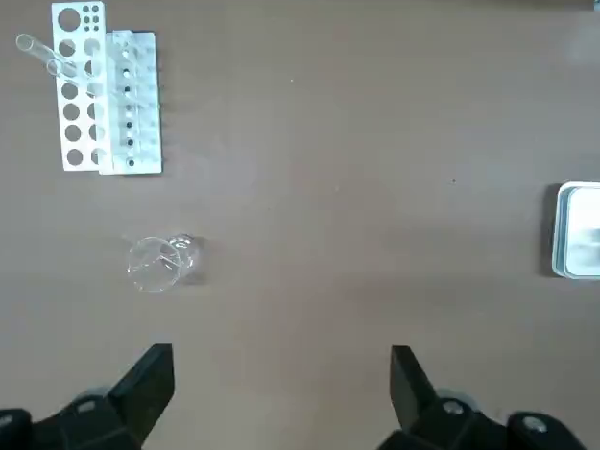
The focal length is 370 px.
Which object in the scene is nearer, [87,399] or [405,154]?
[87,399]

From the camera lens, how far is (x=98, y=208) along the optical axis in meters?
0.619

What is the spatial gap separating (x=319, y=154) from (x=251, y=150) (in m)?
0.110

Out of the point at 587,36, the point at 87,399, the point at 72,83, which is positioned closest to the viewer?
the point at 87,399

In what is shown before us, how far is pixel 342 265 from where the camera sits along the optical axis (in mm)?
608

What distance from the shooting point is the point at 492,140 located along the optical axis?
1.925 ft

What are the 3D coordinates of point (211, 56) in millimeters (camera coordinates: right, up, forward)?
(-141, 269, 596)

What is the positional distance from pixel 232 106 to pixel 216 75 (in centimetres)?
5.6

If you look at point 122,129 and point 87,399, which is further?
point 122,129

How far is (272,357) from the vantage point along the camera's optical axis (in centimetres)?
62.2

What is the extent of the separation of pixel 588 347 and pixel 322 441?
0.471 m

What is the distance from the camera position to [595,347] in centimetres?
60.0

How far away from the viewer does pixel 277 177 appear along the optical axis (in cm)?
60.4

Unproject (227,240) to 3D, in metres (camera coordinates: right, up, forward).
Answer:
(-0.120, -0.025, 0.614)

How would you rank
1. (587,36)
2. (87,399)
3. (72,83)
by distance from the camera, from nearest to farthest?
(87,399)
(72,83)
(587,36)

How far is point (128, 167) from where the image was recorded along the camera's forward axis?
23.92 inches

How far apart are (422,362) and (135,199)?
0.548 m

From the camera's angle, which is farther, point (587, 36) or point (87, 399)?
point (587, 36)

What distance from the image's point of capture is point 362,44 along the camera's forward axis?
1.923ft

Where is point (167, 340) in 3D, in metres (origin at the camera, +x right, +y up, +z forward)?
(-0.224, -0.195, 0.628)

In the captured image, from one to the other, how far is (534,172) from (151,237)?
2.057ft

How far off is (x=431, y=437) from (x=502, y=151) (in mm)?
607

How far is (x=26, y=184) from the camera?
62.2 cm
